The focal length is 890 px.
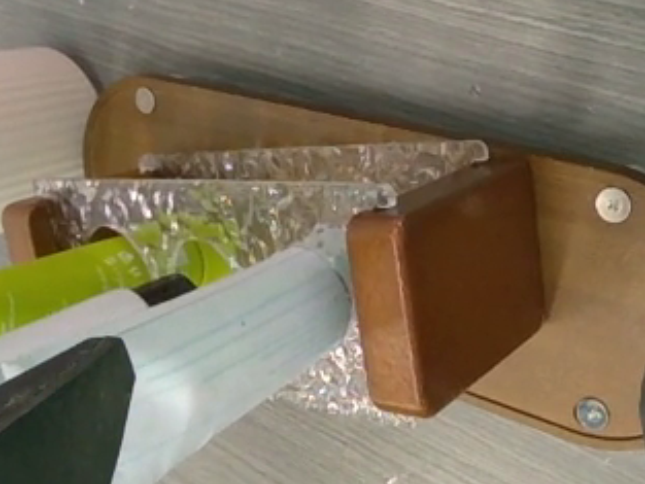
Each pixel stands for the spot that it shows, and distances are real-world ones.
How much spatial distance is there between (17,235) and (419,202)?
0.579 ft

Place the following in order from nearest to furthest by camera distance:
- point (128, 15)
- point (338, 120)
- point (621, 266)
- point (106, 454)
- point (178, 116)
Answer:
point (106, 454), point (621, 266), point (338, 120), point (178, 116), point (128, 15)

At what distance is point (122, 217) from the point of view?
329 millimetres

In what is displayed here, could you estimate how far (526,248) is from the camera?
28.9 centimetres

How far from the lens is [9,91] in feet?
1.39

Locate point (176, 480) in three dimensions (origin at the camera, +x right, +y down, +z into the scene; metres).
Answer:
(-0.083, 0.138, 0.523)

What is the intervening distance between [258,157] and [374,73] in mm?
57

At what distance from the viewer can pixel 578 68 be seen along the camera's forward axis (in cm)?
29.9

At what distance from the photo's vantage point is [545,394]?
0.31 metres

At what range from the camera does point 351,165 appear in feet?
1.05

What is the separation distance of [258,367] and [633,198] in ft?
0.41

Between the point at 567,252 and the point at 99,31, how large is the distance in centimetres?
27.1

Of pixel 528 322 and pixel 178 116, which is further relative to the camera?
pixel 178 116

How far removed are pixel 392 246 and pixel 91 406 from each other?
117mm

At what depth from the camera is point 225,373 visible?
0.776 ft

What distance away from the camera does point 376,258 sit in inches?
9.48

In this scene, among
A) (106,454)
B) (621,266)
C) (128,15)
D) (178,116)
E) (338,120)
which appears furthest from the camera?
(128,15)

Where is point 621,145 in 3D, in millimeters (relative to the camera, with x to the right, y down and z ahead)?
(102, -33, 297)

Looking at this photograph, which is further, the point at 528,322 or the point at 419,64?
the point at 419,64

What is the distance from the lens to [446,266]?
0.25m

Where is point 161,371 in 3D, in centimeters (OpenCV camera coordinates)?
(-3.9, 3.2, 22.6)

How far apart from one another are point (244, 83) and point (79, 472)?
29.0 centimetres
